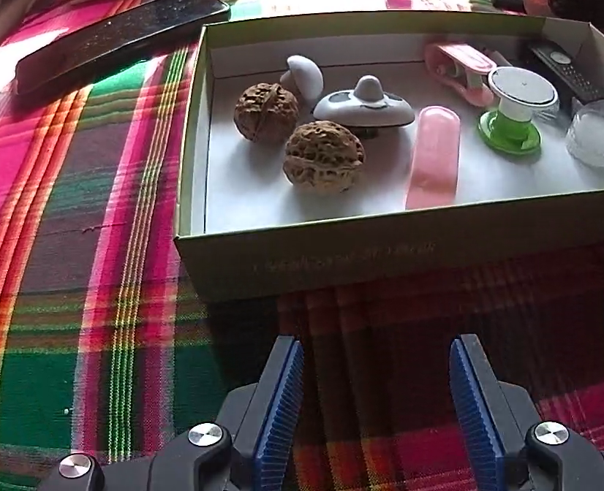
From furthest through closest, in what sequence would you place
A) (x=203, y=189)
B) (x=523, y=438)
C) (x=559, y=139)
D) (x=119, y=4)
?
(x=119, y=4)
(x=559, y=139)
(x=203, y=189)
(x=523, y=438)

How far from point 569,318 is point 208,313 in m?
0.131

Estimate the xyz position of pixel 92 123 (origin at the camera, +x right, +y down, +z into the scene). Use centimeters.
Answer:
(-12.1, -6.7, 22.9)

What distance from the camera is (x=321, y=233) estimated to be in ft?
0.432

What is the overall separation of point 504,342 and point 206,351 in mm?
102

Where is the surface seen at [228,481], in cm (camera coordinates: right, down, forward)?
(-1.5, 4.3, 7.4)

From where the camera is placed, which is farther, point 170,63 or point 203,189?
point 170,63

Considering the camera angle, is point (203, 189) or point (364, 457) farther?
point (203, 189)

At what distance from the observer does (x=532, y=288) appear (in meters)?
0.153

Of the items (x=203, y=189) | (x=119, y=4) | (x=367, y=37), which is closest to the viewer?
(x=203, y=189)

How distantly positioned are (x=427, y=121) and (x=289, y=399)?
0.402 feet

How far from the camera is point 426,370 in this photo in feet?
0.453

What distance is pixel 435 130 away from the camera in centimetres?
16.9

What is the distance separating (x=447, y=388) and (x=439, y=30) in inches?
7.73

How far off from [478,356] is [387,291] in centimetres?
5.7

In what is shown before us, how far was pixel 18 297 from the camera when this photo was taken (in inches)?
6.42

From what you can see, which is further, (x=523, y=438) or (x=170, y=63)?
(x=170, y=63)

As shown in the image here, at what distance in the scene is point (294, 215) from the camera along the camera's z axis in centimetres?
17.7

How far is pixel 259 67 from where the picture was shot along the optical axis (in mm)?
238

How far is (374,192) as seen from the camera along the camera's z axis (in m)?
0.183

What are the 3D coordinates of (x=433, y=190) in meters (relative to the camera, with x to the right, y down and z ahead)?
(0.048, -0.020, 0.157)

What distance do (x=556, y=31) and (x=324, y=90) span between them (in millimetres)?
155

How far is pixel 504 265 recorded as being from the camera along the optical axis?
0.522 feet
